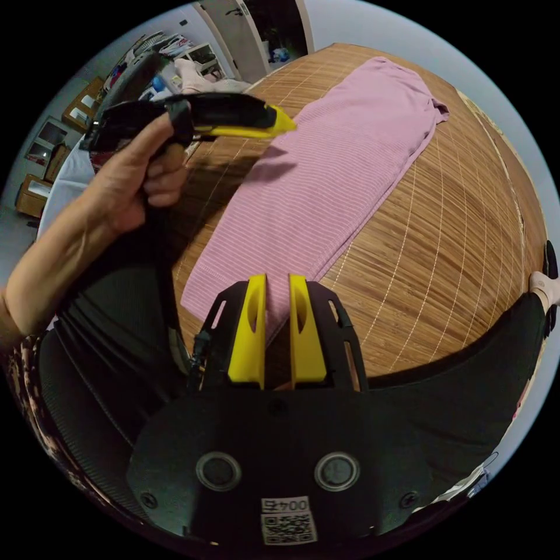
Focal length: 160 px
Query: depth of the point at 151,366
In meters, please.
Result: 0.181
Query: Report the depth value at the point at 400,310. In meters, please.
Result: 0.196
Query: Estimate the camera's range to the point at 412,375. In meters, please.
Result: 0.187
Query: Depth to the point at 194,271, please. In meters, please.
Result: 0.247
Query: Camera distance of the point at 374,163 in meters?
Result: 0.193
